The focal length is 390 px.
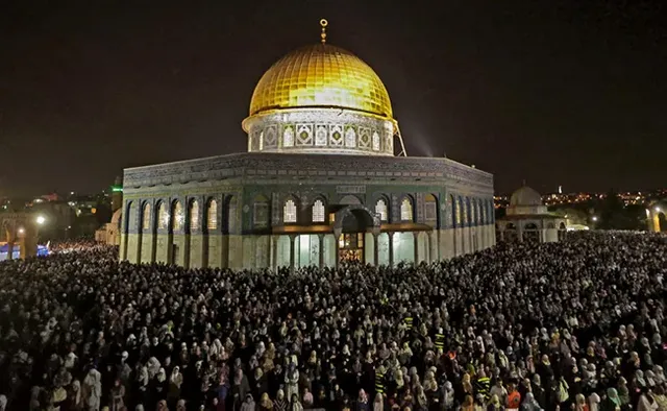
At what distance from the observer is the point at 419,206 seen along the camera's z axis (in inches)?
1014

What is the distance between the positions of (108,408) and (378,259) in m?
18.8

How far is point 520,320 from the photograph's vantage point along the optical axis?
1145cm

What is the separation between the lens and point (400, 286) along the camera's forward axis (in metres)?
14.7

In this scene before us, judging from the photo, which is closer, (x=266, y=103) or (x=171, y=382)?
(x=171, y=382)

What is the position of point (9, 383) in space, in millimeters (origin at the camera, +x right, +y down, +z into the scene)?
(-6069, 3333, 7309)

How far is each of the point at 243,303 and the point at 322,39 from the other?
25.1 metres

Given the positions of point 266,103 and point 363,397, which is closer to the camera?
point 363,397

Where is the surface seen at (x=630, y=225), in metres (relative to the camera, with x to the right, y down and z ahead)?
(49.36, 3.38, 64.88)

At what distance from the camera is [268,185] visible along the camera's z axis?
75.8ft

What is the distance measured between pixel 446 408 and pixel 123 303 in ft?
34.7

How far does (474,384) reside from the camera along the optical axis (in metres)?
7.57

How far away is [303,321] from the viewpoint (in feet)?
35.0

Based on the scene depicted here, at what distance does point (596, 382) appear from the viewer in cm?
745

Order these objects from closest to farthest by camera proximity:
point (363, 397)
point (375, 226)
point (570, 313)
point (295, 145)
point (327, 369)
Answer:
point (363, 397) < point (327, 369) < point (570, 313) < point (375, 226) < point (295, 145)

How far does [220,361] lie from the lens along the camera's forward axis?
8.55 m

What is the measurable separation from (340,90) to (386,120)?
185 inches

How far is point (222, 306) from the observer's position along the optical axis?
12.7m

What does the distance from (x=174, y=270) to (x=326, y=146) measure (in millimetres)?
13933

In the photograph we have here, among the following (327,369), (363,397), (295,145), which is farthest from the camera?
(295,145)

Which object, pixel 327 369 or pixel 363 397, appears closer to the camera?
pixel 363 397

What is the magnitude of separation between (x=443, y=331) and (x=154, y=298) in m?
9.46

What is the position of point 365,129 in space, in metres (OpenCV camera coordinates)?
(2.41, -5.73, 29.53)
